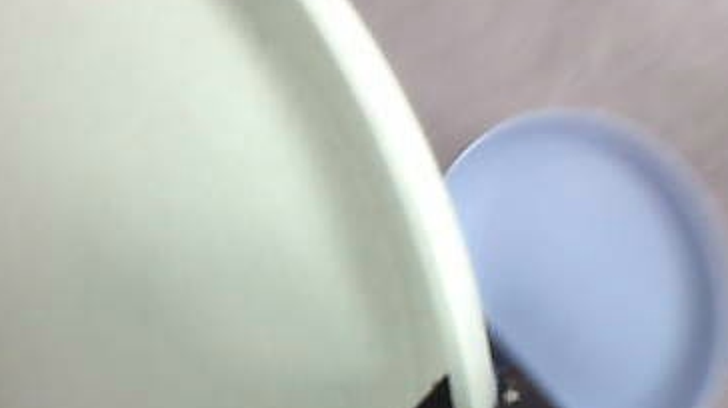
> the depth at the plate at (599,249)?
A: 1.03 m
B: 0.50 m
B
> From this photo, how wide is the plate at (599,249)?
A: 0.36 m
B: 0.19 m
B
